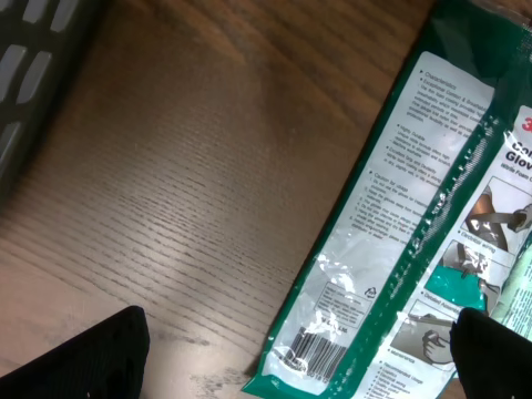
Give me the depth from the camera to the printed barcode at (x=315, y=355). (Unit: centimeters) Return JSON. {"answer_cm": 25.1}
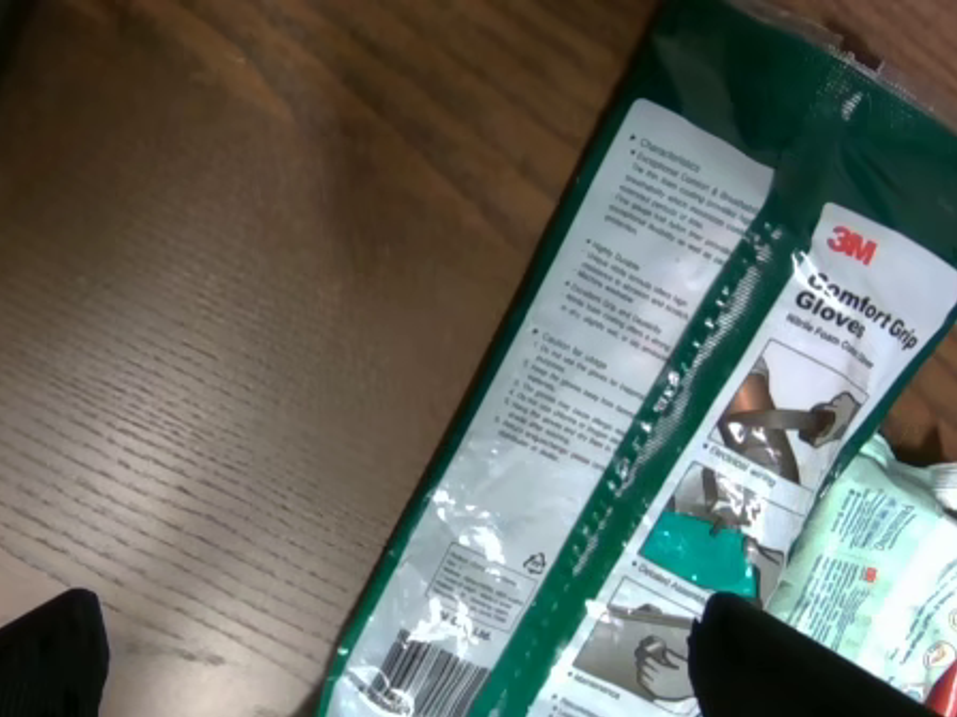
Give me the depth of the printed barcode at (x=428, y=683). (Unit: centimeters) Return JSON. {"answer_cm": 25.1}
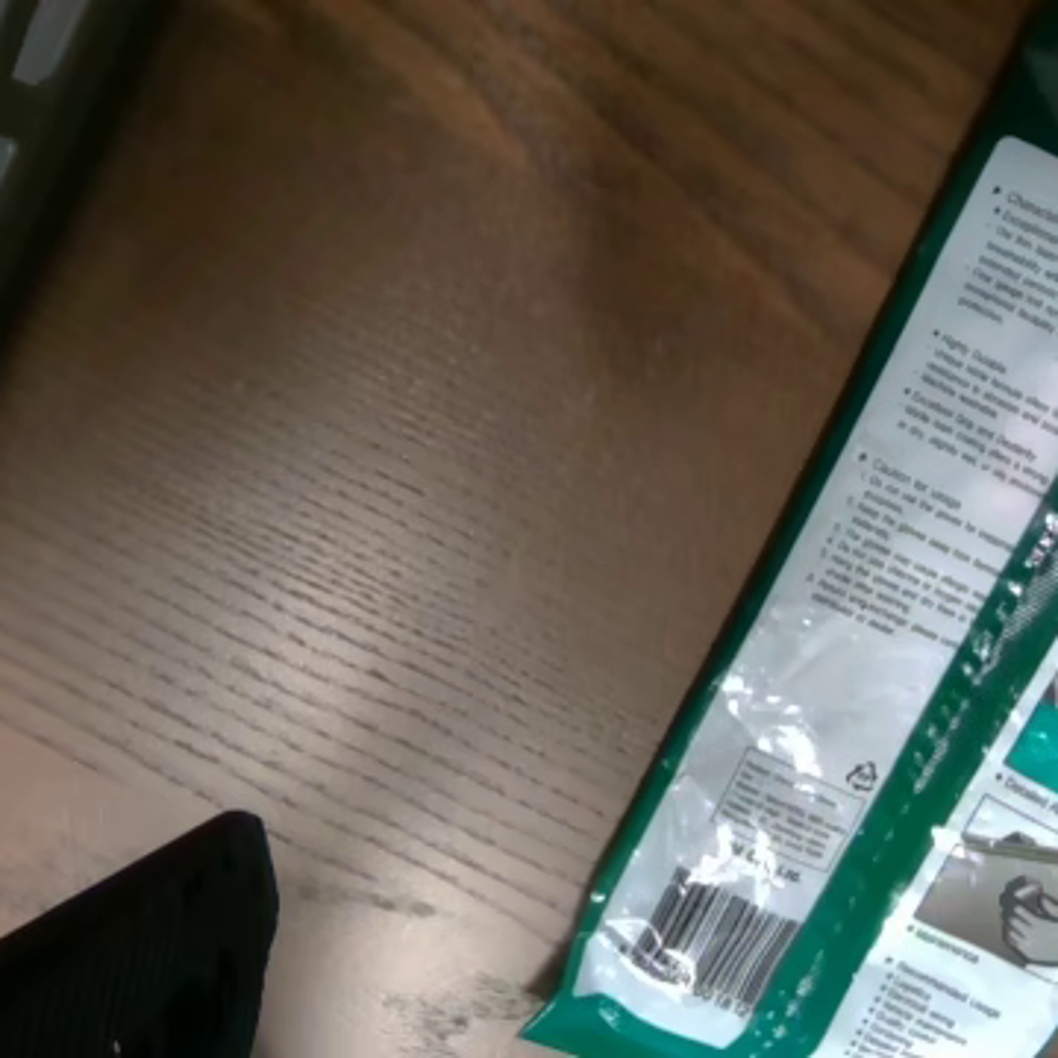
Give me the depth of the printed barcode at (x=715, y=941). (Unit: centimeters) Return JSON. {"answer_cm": 25.1}
